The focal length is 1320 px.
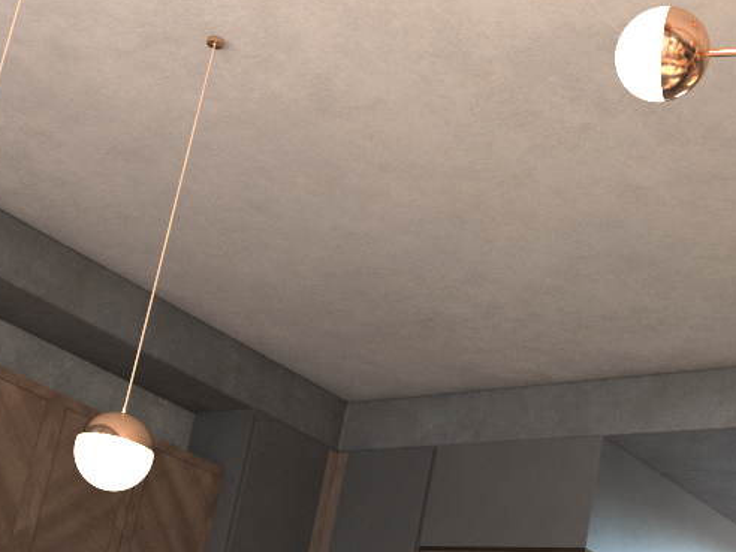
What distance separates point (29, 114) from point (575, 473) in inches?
121

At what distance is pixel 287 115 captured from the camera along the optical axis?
4.83 metres

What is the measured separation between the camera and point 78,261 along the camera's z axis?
632 cm

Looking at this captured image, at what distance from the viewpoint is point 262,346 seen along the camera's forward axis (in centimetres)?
705

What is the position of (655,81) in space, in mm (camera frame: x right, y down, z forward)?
(590, -391, 2889)

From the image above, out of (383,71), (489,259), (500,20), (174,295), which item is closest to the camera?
(500,20)

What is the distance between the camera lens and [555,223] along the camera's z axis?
521cm

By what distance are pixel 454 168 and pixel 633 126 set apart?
2.36 feet

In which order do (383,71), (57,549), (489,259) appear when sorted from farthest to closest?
(57,549)
(489,259)
(383,71)

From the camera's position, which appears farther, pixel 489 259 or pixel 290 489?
pixel 290 489

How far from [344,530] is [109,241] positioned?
2163mm

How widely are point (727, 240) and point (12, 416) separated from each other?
10.6ft

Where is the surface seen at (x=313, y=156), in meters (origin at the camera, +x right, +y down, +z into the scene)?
(-0.21, -0.44, 5.06)

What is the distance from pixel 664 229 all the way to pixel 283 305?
2.06 metres

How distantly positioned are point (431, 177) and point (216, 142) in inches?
32.3

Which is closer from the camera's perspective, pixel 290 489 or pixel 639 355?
pixel 639 355

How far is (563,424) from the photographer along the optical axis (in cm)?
660

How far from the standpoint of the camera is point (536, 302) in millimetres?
5903

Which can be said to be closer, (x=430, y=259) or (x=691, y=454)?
(x=430, y=259)

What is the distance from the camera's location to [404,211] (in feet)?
17.5

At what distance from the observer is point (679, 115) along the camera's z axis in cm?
441

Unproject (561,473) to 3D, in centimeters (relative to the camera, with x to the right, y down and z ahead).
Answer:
(95, 96, 647)

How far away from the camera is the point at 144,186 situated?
555 centimetres
